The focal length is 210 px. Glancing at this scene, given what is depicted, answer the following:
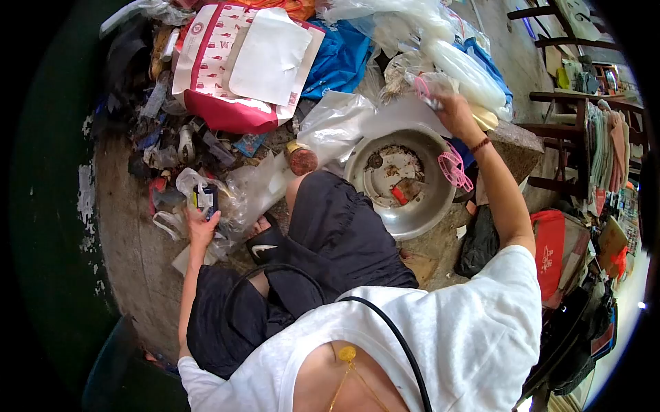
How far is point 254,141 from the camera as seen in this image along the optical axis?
1.772ft

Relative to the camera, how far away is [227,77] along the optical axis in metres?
0.37

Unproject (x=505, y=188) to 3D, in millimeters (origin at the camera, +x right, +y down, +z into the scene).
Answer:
(275, -24, 252)

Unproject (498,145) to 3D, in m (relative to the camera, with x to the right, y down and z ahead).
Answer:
(0.524, -0.186, 0.494)

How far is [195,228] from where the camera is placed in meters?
0.41

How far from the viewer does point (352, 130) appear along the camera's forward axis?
1.753 ft

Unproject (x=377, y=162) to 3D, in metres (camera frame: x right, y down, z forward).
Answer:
(0.132, -0.121, 0.602)

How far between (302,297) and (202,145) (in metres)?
0.51

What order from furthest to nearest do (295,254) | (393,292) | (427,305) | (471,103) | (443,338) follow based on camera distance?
1. (471,103)
2. (295,254)
3. (393,292)
4. (427,305)
5. (443,338)

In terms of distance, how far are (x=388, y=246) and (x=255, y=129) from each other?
36.4 centimetres

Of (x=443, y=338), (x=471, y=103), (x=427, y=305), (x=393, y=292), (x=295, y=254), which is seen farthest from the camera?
(x=471, y=103)

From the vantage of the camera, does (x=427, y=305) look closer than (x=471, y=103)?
Yes

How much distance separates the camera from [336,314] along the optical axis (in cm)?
24.1

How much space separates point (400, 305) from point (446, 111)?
322 millimetres

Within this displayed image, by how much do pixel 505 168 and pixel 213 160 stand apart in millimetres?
693

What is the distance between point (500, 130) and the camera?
0.49 metres

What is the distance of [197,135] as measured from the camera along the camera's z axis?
50.2 cm

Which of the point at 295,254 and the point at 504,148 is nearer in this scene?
the point at 295,254

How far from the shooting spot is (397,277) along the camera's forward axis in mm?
371

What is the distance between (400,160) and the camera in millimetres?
602

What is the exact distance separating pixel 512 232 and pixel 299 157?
452 mm

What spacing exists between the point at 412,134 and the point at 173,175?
2.308ft
